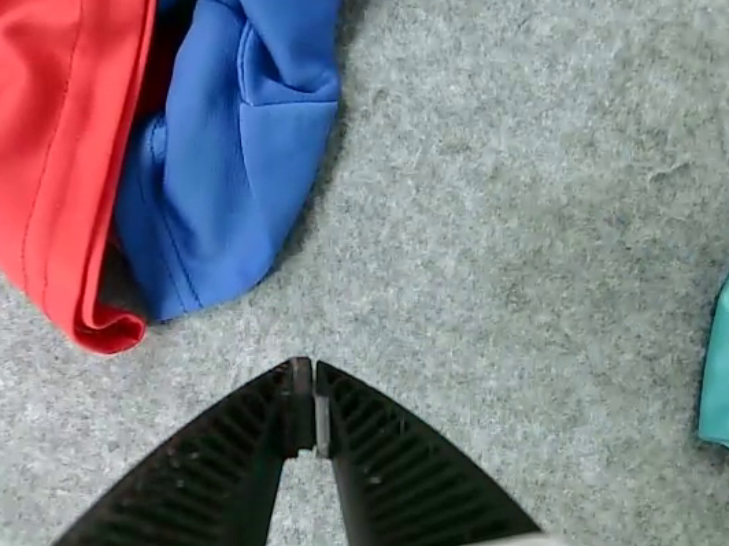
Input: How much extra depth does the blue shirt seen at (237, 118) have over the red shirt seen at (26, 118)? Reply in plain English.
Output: 2.9 centimeters more distance.
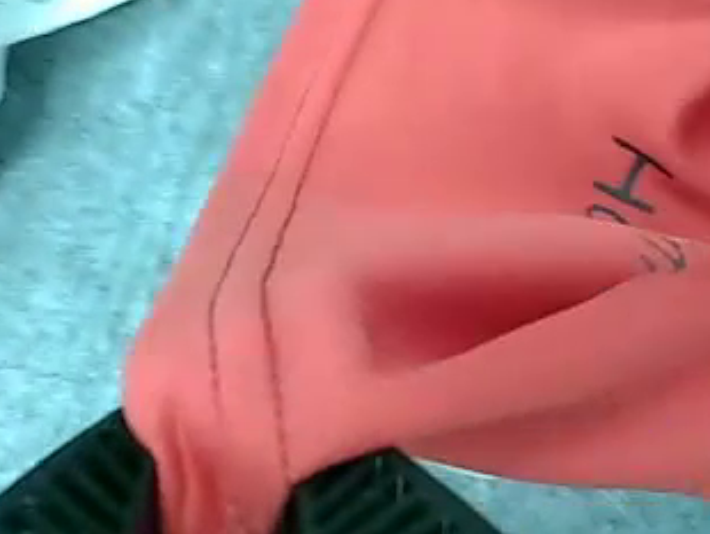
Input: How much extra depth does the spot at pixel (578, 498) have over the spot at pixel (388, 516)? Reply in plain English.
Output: 16.9 centimeters more distance.
